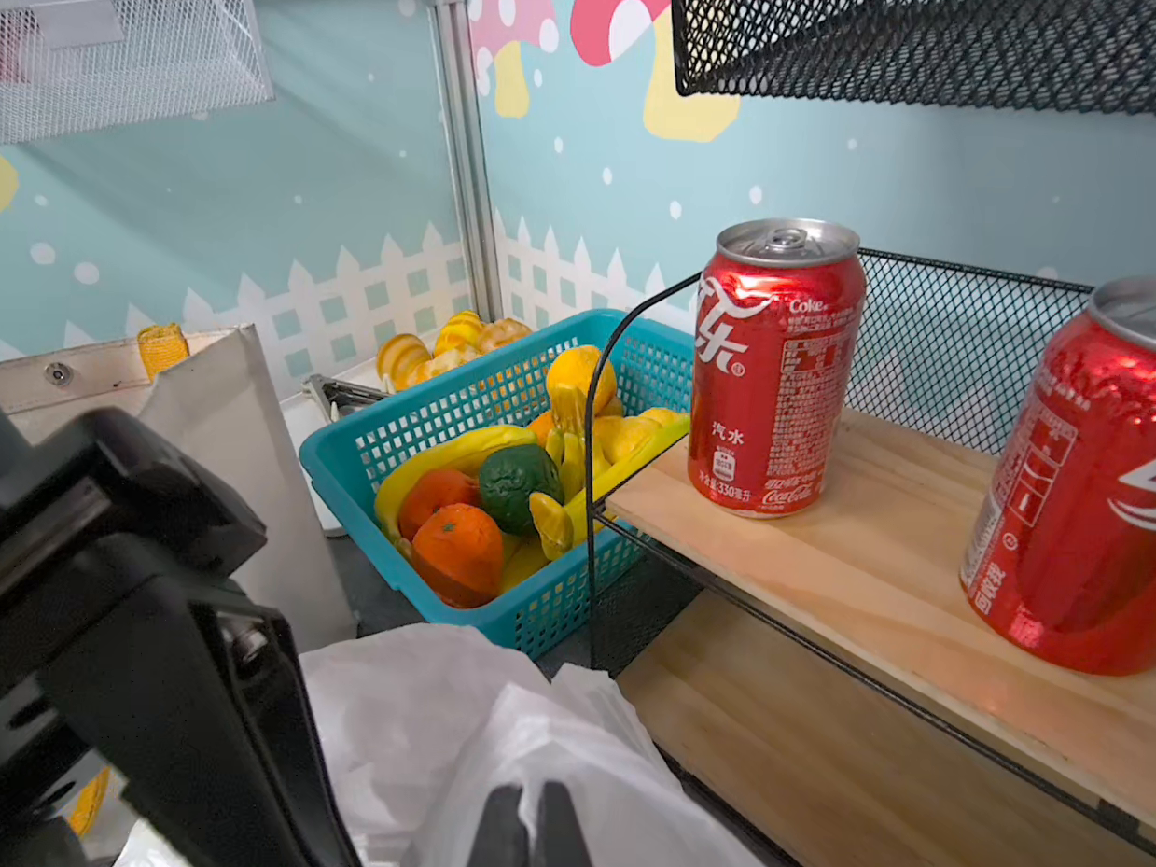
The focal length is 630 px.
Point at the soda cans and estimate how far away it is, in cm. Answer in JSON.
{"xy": [776, 365], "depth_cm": 24.8}
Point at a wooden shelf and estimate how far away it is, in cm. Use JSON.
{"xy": [912, 596], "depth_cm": 25.5}
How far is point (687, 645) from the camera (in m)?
0.435
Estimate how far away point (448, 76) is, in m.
0.744
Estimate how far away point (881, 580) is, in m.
0.263
